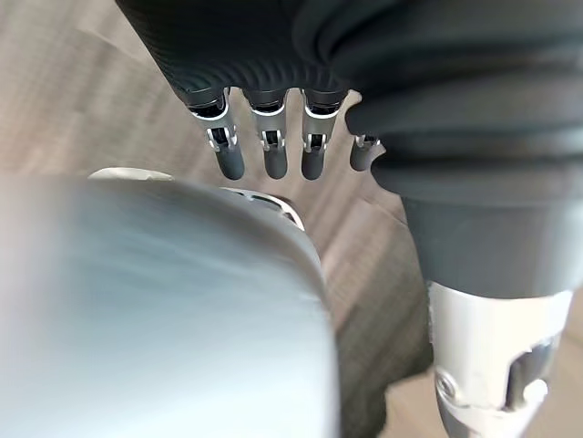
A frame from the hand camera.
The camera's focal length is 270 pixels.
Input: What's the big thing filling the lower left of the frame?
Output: It's a smooth, pale grey-blue rounded object, too blurry to identify.
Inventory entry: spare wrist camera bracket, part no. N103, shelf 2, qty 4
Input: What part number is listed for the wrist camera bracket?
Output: The part number listed is N103.
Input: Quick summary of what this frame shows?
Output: A wrist-cam view of a black and silver robotic hand beside a blurry pale rounded object, above a wood-look floor.
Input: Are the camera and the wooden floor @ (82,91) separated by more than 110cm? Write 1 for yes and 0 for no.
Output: 0
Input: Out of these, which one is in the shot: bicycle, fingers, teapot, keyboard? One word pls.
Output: Fingers
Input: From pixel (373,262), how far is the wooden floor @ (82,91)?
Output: 69.3cm
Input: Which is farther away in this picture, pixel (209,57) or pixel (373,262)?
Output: pixel (373,262)
